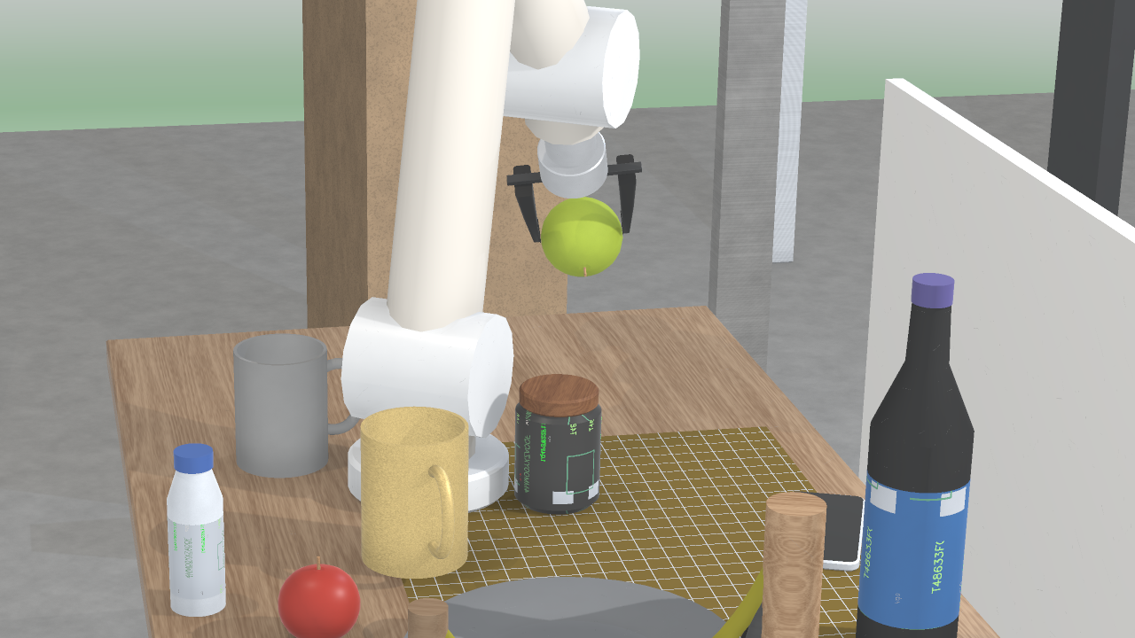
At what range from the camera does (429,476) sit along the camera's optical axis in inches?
74.05

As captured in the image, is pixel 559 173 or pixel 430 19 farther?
pixel 559 173

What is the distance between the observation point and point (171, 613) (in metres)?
1.84

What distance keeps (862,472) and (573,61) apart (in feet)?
2.54

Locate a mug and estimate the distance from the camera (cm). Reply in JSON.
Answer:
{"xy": [414, 492], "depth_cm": 188.3}

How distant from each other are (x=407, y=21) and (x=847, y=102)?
327.5 cm

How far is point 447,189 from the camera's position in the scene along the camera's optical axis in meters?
1.99

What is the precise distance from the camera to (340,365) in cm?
211.7

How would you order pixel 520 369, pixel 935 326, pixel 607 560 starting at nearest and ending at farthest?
pixel 935 326
pixel 607 560
pixel 520 369

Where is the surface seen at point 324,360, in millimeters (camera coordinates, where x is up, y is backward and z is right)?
(-36, -2094, -215)

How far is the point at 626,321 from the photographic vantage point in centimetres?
251.2

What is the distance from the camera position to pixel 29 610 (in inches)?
140.87

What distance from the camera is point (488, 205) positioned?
6.614ft

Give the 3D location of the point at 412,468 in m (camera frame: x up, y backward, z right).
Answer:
(-0.118, -1.876, -0.123)

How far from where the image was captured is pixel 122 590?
3.65 meters

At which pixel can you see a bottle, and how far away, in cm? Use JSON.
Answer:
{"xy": [917, 484], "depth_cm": 171.5}

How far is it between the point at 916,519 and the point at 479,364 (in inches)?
17.35

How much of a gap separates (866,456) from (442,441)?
0.84 m

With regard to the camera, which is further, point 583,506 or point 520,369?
point 520,369
